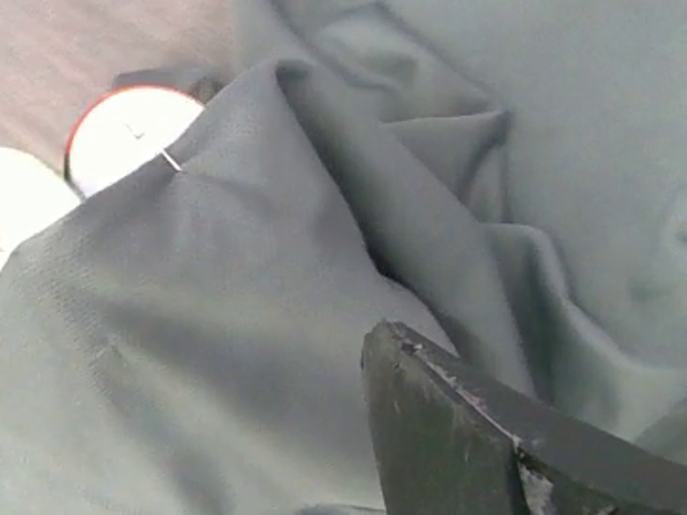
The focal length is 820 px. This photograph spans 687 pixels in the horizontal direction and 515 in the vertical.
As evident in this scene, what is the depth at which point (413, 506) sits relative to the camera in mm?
123

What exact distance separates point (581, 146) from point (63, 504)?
205 millimetres

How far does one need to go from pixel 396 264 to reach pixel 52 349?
107 millimetres

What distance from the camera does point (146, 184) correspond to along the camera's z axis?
18.3 cm

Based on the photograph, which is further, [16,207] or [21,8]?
[21,8]

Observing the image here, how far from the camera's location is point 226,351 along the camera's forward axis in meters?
0.188

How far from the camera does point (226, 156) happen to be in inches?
7.66

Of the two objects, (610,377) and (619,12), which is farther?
(619,12)

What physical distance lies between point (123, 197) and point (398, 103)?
0.487 ft

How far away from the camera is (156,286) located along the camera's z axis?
0.583 ft

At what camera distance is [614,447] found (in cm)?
9.4

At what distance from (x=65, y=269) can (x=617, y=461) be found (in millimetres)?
119

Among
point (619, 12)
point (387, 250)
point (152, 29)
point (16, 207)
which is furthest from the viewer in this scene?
point (152, 29)

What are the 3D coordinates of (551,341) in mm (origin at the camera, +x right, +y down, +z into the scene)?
(61, 26, 268)

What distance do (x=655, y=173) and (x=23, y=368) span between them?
0.211m

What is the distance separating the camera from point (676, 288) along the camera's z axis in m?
0.267

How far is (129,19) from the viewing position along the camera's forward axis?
0.377m

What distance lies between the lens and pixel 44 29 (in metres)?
0.395

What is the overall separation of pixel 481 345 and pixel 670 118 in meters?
0.103

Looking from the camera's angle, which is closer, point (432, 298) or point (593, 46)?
point (432, 298)

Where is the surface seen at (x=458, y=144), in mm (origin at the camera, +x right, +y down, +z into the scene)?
(38, -39, 296)

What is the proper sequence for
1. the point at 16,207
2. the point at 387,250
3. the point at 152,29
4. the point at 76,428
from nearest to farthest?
the point at 16,207
the point at 76,428
the point at 387,250
the point at 152,29

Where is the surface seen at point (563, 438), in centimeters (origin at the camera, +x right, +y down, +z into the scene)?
(2.3, 2.0, 9.6)
